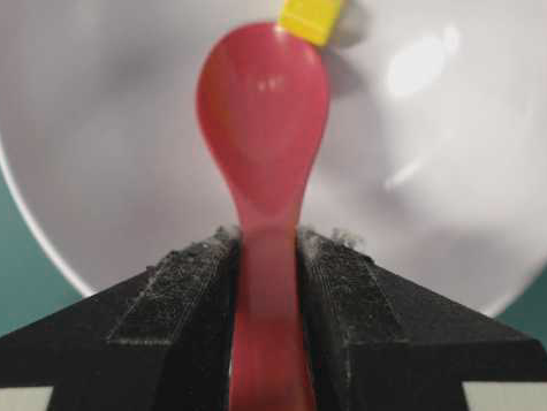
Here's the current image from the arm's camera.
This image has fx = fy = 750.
The distance from the camera to the spot at (76, 158) is 204 mm.
The distance from the camera to the bowl at (90, 100) is 211 mm.
The distance from the camera to the spot at (358, 297) is 109 mm.
The distance from the camera to the spot at (111, 257) is 197 mm.
